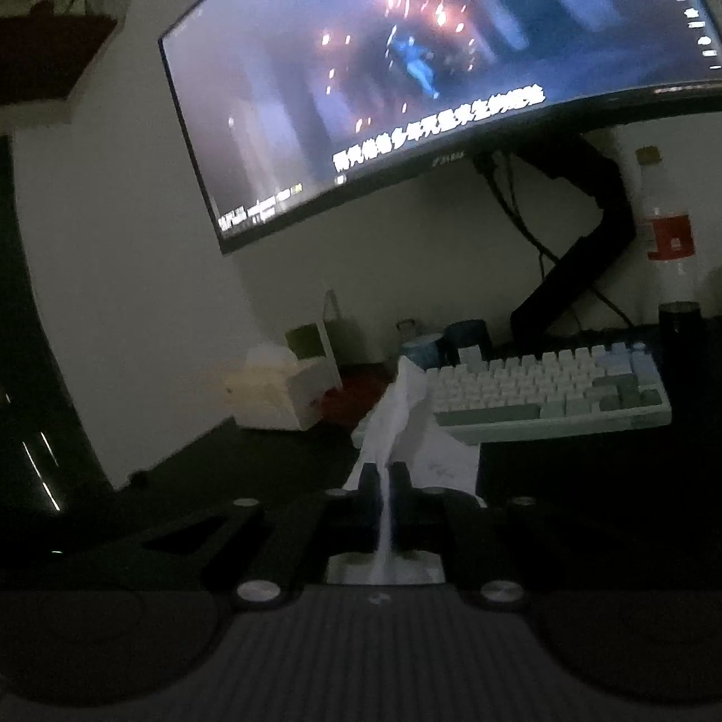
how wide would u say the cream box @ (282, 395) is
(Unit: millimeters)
87 mm
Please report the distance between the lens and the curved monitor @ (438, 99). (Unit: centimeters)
30.7 cm
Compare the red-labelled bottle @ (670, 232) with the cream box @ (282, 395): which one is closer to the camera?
the red-labelled bottle
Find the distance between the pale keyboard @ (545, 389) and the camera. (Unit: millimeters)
365 mm
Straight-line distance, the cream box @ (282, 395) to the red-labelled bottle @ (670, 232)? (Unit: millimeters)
488 mm
